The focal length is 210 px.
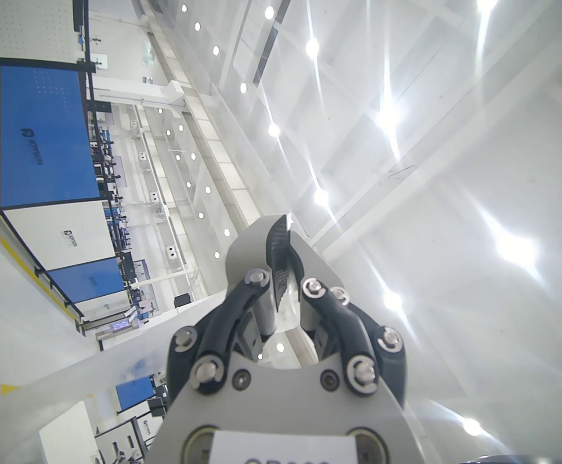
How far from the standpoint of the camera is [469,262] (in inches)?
162.87

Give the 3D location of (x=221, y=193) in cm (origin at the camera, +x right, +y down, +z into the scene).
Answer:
(-254.1, -150.5, 816.0)

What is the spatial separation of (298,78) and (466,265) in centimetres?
618.1

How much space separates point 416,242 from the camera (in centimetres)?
472.3

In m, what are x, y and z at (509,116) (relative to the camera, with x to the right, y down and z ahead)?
(3.945, -2.052, 3.325)

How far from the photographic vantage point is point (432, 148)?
438.0cm

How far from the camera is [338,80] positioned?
16.644 feet

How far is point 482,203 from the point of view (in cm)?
384.9

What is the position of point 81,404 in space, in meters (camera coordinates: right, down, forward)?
(-1.604, 1.341, 1.455)

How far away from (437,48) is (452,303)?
211.56 inches

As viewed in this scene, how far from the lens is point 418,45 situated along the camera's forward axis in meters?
4.100

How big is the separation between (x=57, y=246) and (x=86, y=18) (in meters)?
2.704

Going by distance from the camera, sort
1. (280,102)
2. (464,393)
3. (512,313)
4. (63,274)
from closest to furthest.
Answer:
1. (63,274)
2. (512,313)
3. (464,393)
4. (280,102)

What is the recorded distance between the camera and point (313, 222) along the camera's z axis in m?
6.456

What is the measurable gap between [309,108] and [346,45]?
161.8 cm

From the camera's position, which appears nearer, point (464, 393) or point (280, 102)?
point (464, 393)

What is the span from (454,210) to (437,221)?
0.360m

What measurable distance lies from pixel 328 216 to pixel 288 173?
1.883m

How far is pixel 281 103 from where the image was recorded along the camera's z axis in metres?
6.227

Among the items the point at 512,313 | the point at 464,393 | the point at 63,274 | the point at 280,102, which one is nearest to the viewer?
the point at 63,274

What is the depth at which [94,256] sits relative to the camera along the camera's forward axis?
3.062 meters

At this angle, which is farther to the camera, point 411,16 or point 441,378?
point 441,378
